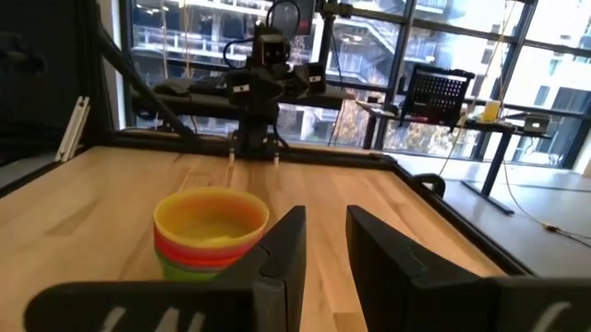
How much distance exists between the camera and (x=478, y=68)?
3.792 m

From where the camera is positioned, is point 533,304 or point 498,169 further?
point 498,169

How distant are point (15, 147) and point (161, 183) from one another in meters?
0.408

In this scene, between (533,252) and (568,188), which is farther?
(568,188)

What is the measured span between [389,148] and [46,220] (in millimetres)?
3827

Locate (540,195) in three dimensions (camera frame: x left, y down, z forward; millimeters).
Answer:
(-2732, 342, 3377)

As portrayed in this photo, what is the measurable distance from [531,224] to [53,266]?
3435mm

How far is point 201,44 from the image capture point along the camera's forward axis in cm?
337.2

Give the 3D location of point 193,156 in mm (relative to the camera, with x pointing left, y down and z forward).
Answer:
(254, -23, 703)

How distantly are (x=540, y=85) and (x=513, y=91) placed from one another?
1.209 ft

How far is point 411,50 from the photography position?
12.019 feet

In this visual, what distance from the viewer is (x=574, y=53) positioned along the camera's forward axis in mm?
3817

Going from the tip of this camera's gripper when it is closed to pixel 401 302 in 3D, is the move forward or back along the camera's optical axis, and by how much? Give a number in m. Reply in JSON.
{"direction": "back", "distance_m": 0.048}

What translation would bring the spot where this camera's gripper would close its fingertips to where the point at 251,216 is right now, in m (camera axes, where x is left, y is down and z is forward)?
(0.069, 0.040, 0.240)

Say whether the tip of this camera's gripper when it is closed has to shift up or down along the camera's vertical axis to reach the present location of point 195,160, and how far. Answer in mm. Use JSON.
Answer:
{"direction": "up", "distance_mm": 32}

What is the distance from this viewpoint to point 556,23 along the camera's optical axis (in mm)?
3674

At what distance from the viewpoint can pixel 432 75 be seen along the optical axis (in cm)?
231.3

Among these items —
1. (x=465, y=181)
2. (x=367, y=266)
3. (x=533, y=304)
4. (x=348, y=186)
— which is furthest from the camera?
(x=465, y=181)

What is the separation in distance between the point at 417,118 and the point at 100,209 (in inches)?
95.56

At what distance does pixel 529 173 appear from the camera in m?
4.141

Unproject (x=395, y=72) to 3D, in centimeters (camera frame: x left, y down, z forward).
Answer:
(-117.3, -116.7, 370.6)

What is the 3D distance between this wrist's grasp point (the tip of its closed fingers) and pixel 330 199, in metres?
0.478

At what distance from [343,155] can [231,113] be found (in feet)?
1.533

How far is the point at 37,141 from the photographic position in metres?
0.670

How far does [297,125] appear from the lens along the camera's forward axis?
3.431 m

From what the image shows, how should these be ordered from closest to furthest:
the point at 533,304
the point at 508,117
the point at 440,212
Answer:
the point at 533,304, the point at 440,212, the point at 508,117

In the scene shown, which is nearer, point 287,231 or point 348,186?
point 287,231
